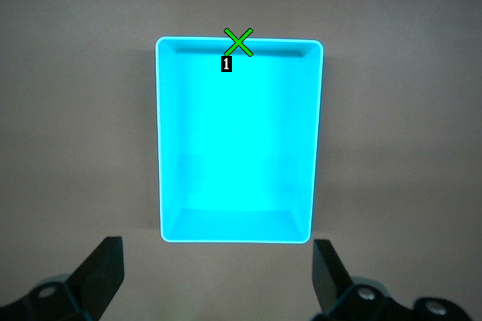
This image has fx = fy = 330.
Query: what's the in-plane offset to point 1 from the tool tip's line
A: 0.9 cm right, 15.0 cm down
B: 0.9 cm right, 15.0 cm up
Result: B
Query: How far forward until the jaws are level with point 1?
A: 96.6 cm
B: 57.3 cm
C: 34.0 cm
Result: C
